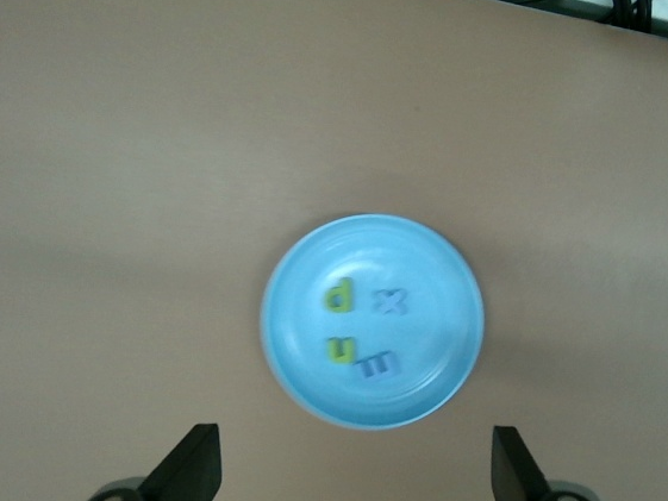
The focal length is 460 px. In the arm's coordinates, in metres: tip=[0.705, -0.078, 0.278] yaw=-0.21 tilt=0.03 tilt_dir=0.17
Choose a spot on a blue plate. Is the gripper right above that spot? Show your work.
Blue plate: pixel (374, 313)
Going straight down, the gripper lands at: (366, 320)
Error right in the picture ~ 0.007 m
Error up in the picture ~ 0.006 m
Picture right, in the arm's axes = (cos(yaw), sin(yaw)) = (cos(-0.21), sin(-0.21)) = (0.978, -0.208)
Picture up, in the arm's axes = (-sin(yaw), cos(yaw)) = (0.208, 0.978)
Move = error right * picture right + error up * picture up = 0.007 * (0.978, -0.208) + 0.006 * (0.208, 0.978) = (0.008, 0.004) m
New position = tip + move = (0.705, -0.078) + (0.008, 0.004) = (0.713, -0.074) m
Distance to move = sqrt(0.008**2 + 0.004**2) = 0.009 m
Lined up (within 0.02 m)? 0.009 < 0.02, so yes
